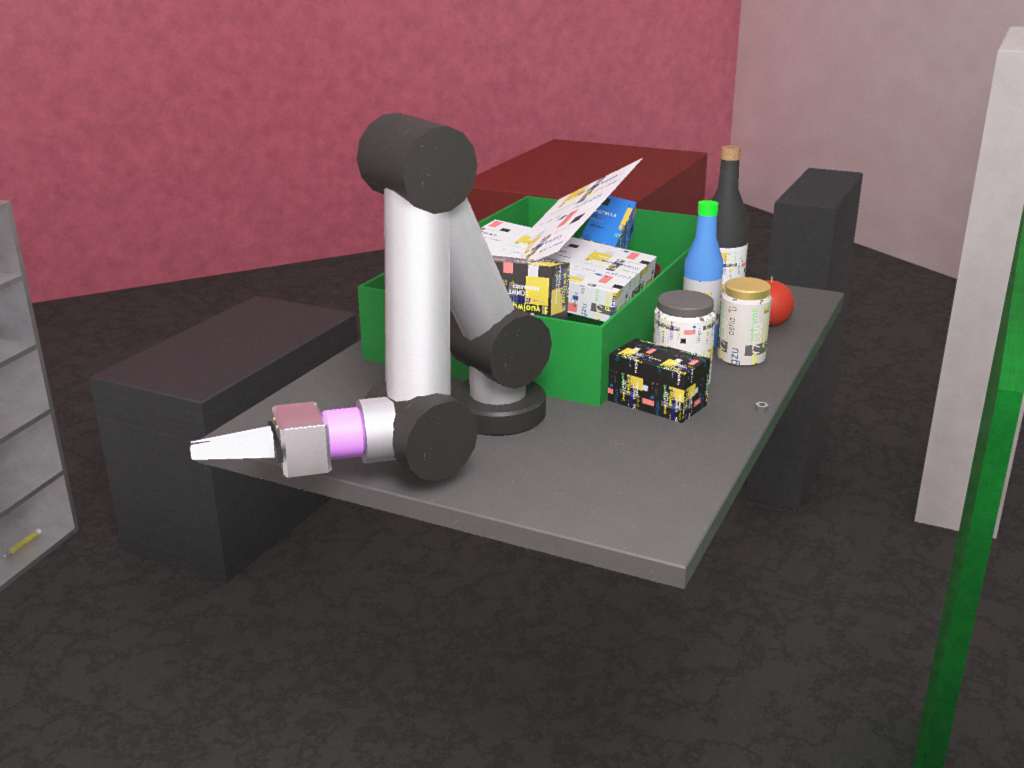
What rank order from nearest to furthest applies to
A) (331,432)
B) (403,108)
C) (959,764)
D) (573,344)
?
1. (331,432)
2. (573,344)
3. (959,764)
4. (403,108)

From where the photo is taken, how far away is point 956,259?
4.733 m

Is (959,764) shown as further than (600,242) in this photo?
Yes

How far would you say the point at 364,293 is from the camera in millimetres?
1603

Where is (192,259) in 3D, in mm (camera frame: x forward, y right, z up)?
(4799, -1455, 567)

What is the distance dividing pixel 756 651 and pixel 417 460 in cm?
144.7

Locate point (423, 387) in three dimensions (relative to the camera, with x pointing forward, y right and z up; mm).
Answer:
(1241, -104, -4)

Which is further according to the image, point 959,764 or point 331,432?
point 959,764

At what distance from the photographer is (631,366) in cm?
146.2

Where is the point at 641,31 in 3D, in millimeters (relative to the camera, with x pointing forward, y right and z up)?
(5441, 669, 1820)

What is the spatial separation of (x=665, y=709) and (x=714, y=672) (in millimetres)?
171

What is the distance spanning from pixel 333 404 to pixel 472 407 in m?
0.222

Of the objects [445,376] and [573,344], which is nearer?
[445,376]

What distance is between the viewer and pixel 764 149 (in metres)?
5.726

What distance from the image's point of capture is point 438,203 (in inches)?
48.32

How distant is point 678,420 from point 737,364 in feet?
0.714

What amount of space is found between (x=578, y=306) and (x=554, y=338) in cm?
18.9

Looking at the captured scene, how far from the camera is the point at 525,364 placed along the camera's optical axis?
1393 millimetres

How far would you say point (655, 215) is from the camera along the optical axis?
1983mm

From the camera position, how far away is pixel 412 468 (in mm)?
1229

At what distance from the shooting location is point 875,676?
232.2 centimetres

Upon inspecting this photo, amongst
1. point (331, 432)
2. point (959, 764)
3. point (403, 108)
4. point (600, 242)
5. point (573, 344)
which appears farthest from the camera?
point (403, 108)

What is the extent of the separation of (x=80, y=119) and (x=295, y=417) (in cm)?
368.1
